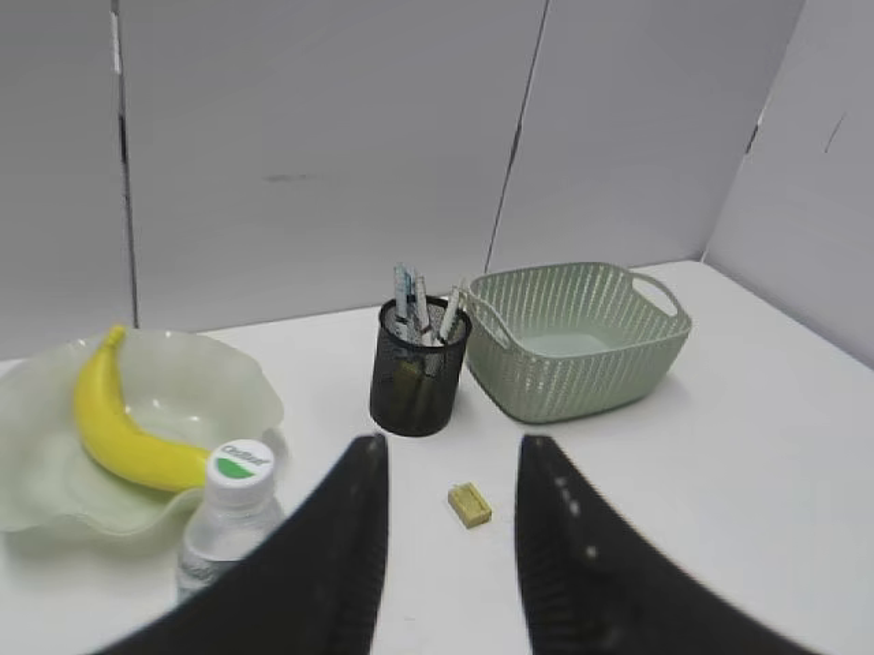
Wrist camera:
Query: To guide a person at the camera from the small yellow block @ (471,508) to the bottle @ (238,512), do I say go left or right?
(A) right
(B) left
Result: (B)
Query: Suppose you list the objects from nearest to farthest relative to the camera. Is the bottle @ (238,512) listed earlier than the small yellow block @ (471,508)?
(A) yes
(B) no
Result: (A)
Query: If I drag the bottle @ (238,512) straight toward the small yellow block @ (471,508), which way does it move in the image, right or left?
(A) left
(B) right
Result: (B)
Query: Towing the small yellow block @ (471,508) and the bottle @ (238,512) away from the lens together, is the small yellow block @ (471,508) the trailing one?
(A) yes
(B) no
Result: (B)
